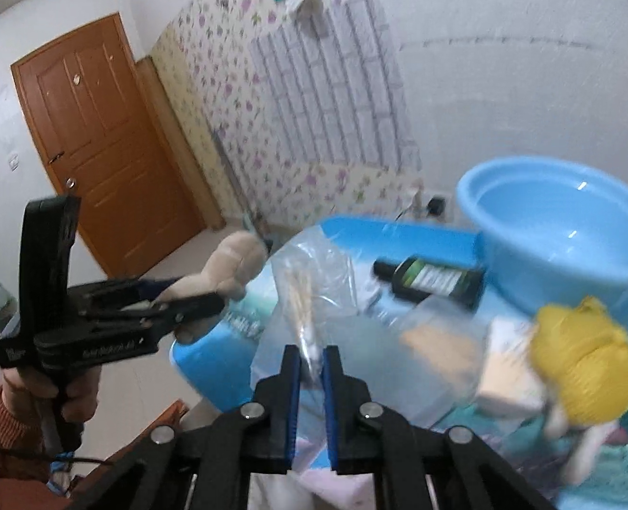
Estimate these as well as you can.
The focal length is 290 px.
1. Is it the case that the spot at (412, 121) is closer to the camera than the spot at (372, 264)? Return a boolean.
false
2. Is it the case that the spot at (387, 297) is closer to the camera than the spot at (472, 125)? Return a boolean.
true
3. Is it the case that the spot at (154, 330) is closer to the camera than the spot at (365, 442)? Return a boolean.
false
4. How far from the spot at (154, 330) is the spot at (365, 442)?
13.9 centimeters
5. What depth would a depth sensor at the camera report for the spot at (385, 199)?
106.7 centimeters
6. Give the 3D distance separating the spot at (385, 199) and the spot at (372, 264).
75.9 centimeters
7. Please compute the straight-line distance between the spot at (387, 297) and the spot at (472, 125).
65.9 centimeters
